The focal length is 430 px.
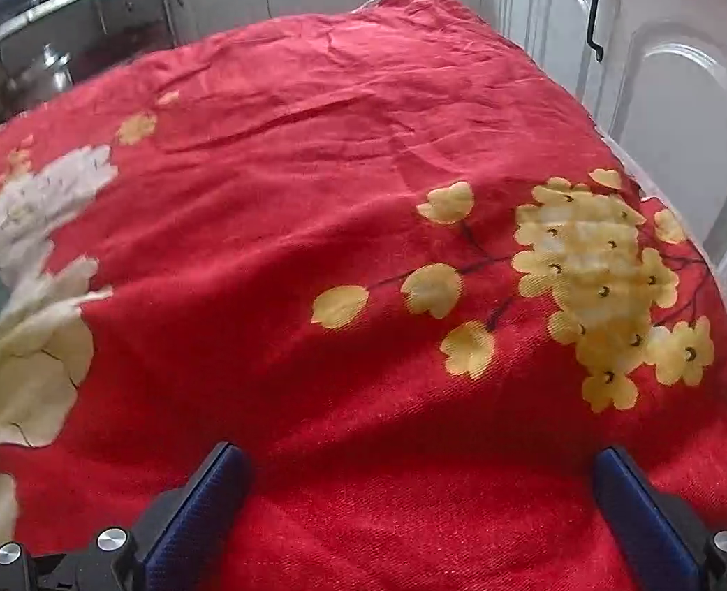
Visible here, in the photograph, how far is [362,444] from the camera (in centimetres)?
9.7

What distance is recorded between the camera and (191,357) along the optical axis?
0.114 meters

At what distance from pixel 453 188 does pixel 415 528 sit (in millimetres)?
103

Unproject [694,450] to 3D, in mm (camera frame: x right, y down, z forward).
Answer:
(84, 39, 80)

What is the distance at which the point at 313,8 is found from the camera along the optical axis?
1397 mm

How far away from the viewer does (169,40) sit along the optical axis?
4.650 ft

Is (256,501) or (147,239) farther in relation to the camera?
(147,239)

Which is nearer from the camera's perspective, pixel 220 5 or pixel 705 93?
pixel 705 93

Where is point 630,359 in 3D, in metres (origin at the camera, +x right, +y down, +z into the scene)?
(0.070, 0.016, 0.096)

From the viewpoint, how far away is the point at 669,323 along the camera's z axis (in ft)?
0.326

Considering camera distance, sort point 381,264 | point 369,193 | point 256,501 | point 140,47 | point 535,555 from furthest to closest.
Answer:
1. point 140,47
2. point 369,193
3. point 381,264
4. point 256,501
5. point 535,555

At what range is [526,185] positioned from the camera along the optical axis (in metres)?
0.137

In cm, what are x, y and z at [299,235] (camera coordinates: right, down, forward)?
(-2.0, -1.9, 13.4)

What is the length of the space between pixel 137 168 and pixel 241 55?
162mm

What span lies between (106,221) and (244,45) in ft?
0.772

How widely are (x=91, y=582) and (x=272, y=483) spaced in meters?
0.053

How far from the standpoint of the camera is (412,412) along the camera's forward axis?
3.89 inches

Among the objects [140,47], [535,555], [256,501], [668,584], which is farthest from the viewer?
[140,47]

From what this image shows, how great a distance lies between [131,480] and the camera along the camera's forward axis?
9.7cm

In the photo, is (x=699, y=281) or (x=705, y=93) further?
(x=705, y=93)

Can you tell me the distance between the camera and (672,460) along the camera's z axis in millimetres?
80

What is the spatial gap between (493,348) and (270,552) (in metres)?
0.074

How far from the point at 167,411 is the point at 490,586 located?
0.304 feet
